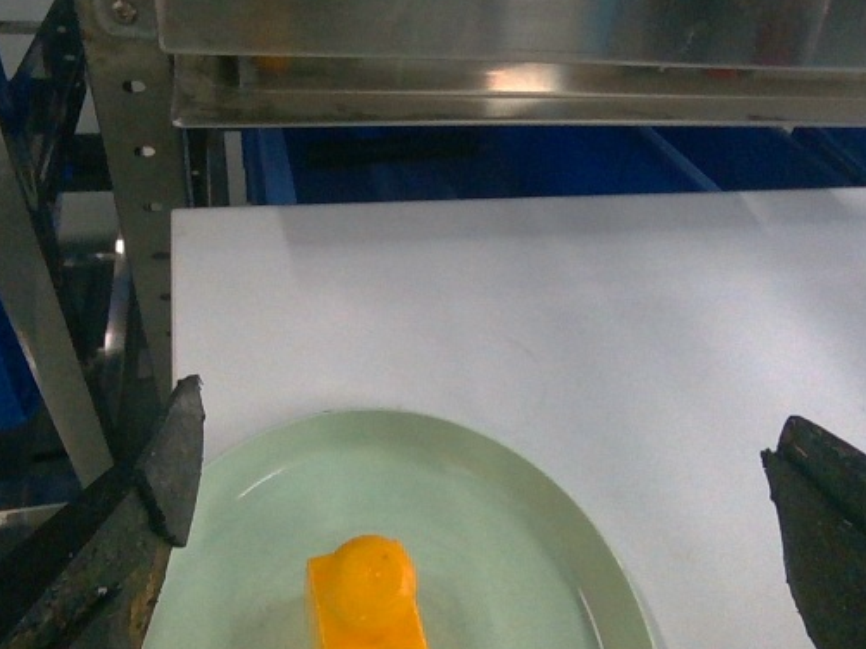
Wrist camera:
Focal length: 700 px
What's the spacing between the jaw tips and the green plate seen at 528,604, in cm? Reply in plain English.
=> The green plate seen at 528,604 is located 18.3 cm from the end effector's fingertips.
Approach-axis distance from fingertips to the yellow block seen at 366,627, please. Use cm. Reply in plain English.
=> For the fingertips to be even with the yellow block seen at 366,627, the arm must advance 4.5 cm.
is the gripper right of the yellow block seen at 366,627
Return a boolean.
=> true
